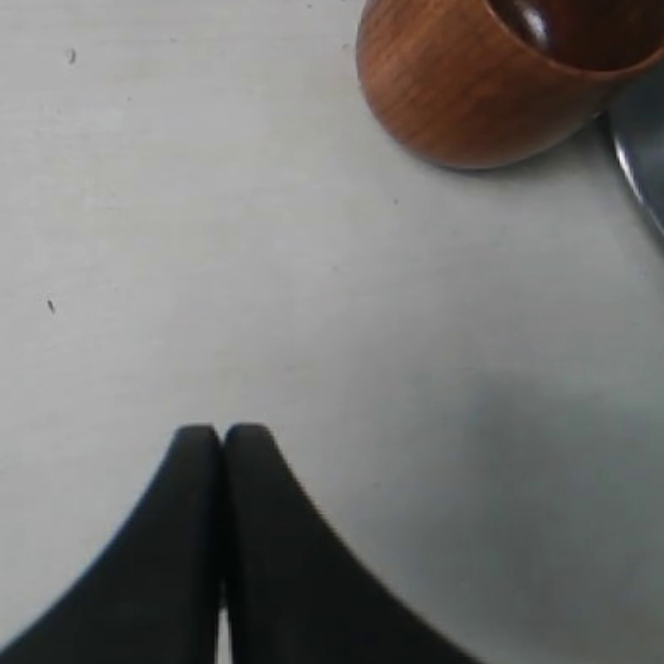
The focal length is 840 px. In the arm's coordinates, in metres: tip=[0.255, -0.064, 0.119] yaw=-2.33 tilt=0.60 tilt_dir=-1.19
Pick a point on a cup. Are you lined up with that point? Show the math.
Cup: pixel (462, 82)
Where the gripper would land if lowered straight down: (97, 454)
Error right in the picture ≈ 0.087 m
Error up in the picture ≈ 0.100 m
Picture right, in the arm's axes = (cos(yaw), sin(yaw)) = (cos(-2.33), sin(-2.33)) = (-0.688, -0.725)
Picture up, in the arm's axes = (-sin(yaw), cos(yaw)) = (0.725, -0.688)
Move = error right × picture right + error up × picture up = 0.087 × (-0.688, -0.725) + 0.100 × (0.725, -0.688) = (0.013, -0.132) m
New position = tip + move = (0.255, -0.064) + (0.013, -0.132) = (0.268, -0.196) m
Distance to move = √(0.013² + (-0.132)²) = 0.133 m
Lined up (within 0.02 m)? 0.133 ≥ 0.02, so no
